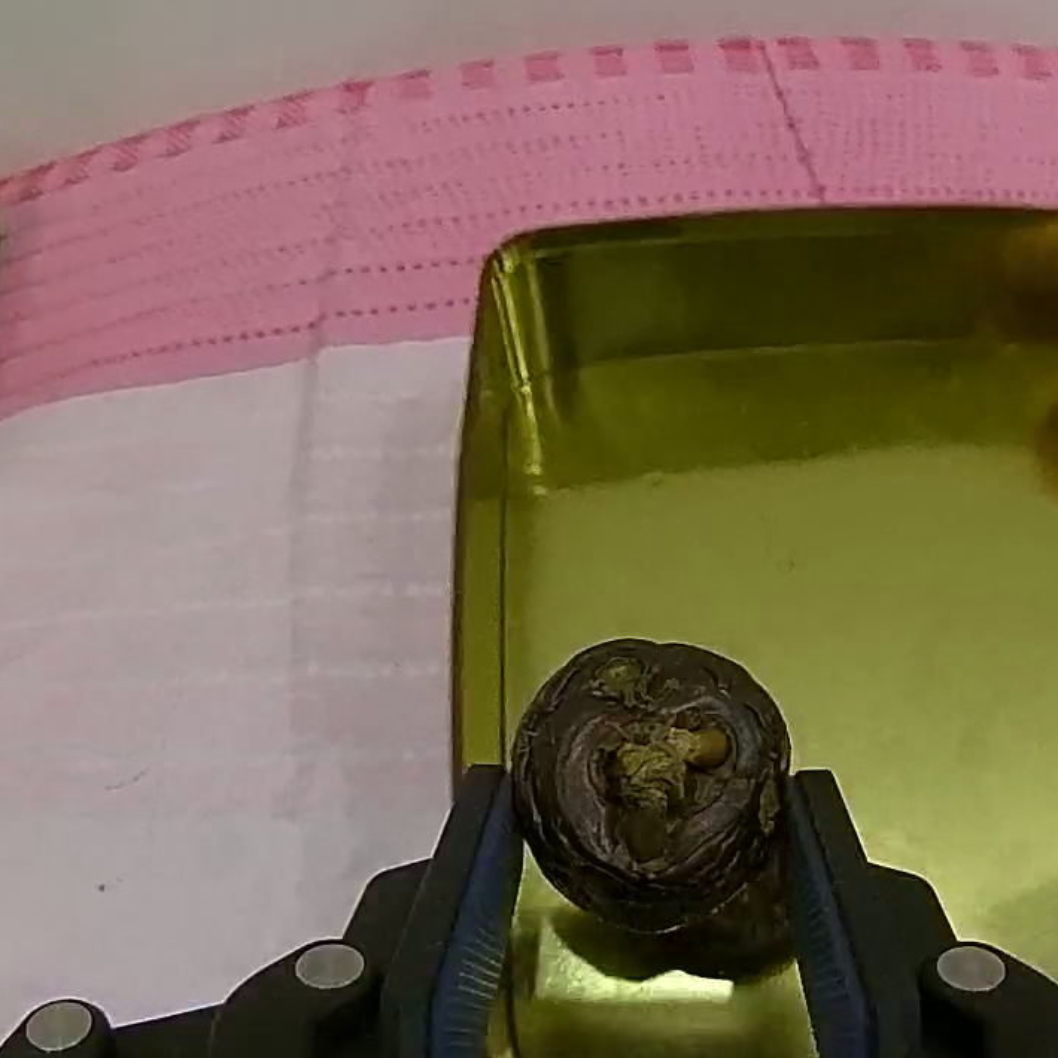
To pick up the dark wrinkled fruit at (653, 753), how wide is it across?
3.4 centimeters.
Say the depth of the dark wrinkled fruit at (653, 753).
11.1 centimeters.
